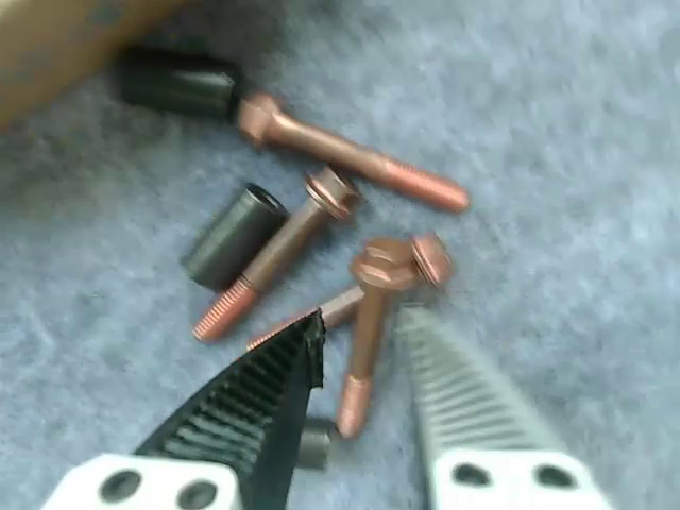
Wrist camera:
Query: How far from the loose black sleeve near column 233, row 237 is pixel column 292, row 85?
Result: approx. 5.6 cm
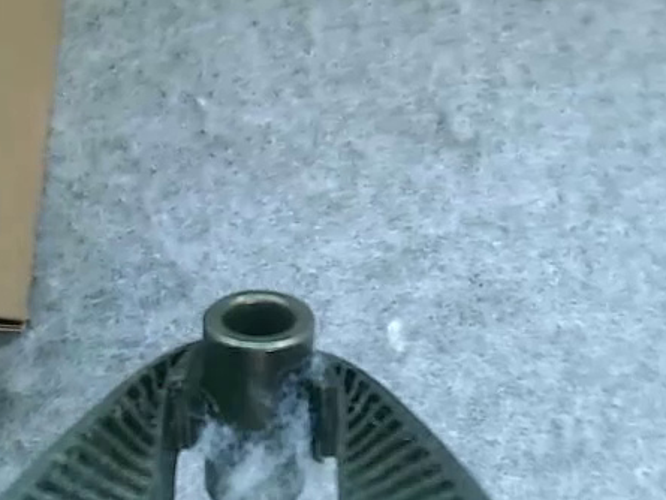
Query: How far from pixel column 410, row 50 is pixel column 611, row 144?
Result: approx. 6.8 cm
